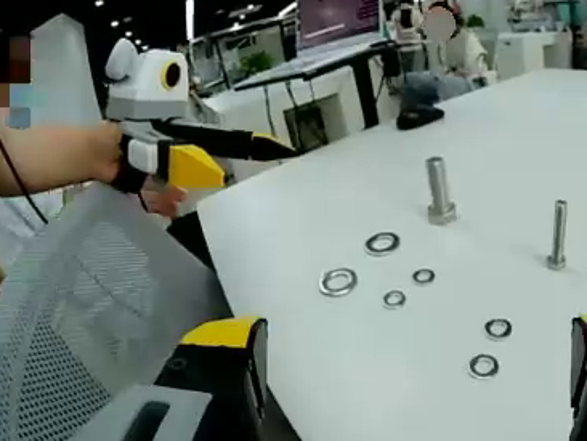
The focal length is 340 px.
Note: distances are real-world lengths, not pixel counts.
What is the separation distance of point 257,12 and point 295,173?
5.23 m

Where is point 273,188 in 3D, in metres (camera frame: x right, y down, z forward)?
(-0.031, -0.048, 0.517)

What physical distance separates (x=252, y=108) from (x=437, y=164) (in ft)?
5.65

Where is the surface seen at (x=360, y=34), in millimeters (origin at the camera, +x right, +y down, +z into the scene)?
(144, -456, 734)

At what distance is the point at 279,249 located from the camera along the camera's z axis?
1.187ft

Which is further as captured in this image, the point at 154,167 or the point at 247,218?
the point at 247,218

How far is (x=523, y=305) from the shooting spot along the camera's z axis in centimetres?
19.0

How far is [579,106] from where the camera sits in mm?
449

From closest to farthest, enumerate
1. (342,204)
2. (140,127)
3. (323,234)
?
(140,127) < (323,234) < (342,204)

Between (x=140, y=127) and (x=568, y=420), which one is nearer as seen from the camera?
(x=568, y=420)

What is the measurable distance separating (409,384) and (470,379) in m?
0.04

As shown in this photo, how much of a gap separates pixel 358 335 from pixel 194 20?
562.6cm

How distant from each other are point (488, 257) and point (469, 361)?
0.344 feet

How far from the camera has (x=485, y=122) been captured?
1.688ft

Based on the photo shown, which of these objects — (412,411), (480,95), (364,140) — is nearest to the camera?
(412,411)

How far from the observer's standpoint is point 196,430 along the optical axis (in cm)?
8.4

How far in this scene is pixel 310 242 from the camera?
0.35 meters

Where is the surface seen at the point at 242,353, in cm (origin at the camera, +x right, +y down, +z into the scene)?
(-2.3, 5.2, 12.7)

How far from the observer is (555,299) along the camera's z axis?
0.588ft

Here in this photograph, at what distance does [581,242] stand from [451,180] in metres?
0.19

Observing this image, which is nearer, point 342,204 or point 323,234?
point 323,234

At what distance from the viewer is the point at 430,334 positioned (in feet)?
0.67

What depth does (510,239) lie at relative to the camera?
9.83 inches
